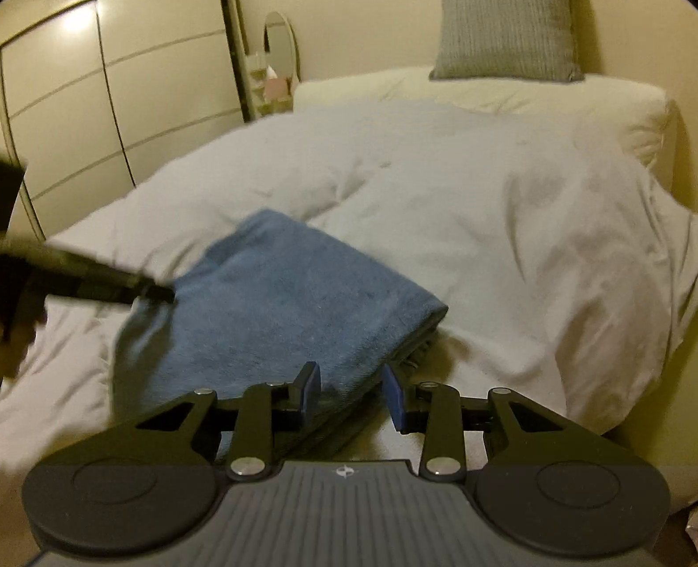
(1) Is the wardrobe at [106, 106] out past 1000 mm from the camera? (yes/no)
Solution: Yes
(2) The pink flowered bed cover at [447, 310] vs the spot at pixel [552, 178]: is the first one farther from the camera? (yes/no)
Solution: I don't see any pink flowered bed cover in this image.
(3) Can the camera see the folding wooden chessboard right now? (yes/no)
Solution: No
(4) Point to a blue towel, then give the depth in millimeters.
Solution: [283, 305], 208 mm
(5) Checking: how far is the grey cushion at [508, 35] from the spot at pixel [585, 373]? No need to be exact.
Solution: Approximately 665 mm
(6) Which is further into the scene, the spot at pixel [196, 130] or the spot at pixel [279, 503]?
Solution: The spot at pixel [196, 130]
(7) camera to the spot at pixel [401, 283] distance pls
No need to be exact.
Solution: Approximately 195 mm
